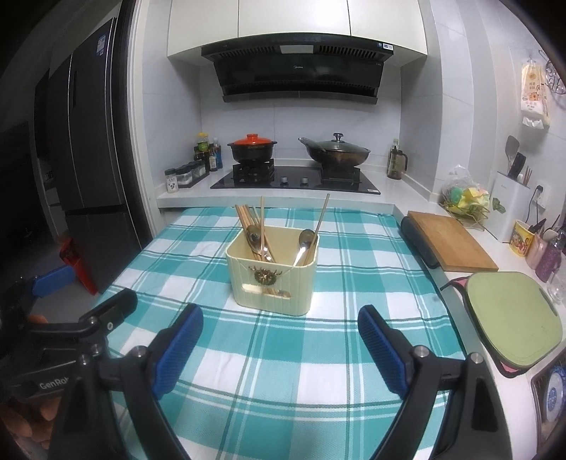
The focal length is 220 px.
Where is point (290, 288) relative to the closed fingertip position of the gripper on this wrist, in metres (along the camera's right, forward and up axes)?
(0.019, 0.243, -0.039)

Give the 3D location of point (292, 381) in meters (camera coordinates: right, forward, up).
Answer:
(0.020, 0.293, -0.215)

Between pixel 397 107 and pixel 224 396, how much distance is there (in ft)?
4.973

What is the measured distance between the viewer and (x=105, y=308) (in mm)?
99

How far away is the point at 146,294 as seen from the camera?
1.472ft

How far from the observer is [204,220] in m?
0.777

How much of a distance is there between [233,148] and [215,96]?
50.3 centimetres

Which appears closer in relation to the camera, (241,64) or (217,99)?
(241,64)

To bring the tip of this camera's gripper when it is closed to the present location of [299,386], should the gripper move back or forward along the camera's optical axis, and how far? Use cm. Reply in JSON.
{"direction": "forward", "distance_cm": 15.6}

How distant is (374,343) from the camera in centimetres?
9.8

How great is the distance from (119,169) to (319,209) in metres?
0.895

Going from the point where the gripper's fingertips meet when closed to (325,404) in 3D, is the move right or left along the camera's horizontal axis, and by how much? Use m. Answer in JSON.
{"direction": "right", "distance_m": 0.068}

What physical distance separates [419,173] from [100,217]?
5.646 ft

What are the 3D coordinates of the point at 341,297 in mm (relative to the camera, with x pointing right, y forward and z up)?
(134, 445, -113)

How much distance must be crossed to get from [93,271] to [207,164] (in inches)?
48.18

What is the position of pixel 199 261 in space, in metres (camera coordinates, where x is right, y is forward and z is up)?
(-0.217, 0.565, -0.045)

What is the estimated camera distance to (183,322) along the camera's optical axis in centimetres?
10.1

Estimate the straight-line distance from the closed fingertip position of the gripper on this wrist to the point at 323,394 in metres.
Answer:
0.247

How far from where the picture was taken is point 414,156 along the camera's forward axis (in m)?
0.927

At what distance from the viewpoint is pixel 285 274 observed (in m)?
0.358

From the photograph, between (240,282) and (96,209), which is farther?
(96,209)

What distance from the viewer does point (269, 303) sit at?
0.407 m

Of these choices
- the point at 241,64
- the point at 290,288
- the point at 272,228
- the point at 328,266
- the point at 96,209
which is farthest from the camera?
the point at 96,209

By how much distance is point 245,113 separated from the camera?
45.23 inches

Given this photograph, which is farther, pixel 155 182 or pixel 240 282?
pixel 155 182

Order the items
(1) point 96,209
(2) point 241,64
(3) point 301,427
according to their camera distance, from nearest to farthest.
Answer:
(3) point 301,427 → (2) point 241,64 → (1) point 96,209

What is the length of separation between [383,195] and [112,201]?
4.233 ft
